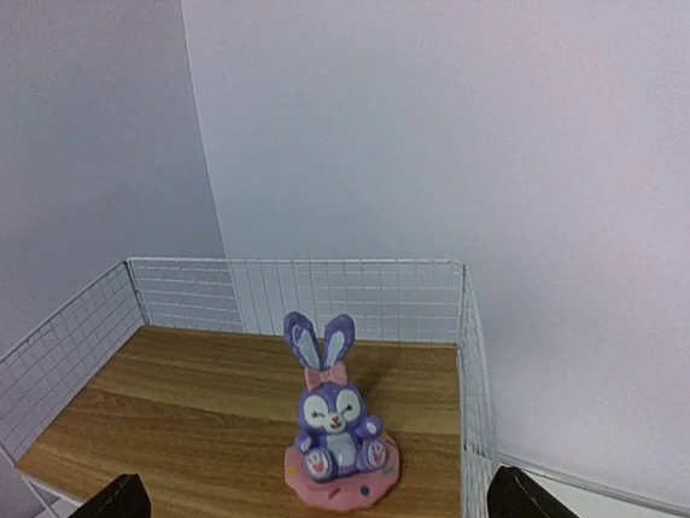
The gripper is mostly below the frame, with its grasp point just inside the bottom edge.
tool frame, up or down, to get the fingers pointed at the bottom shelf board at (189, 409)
down

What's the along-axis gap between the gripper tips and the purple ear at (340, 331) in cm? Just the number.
12.7

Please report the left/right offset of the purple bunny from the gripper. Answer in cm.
1.2 to the right

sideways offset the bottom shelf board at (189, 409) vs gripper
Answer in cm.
8.9 to the left

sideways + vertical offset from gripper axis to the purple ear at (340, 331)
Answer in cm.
1.3 to the right, 2.9 down

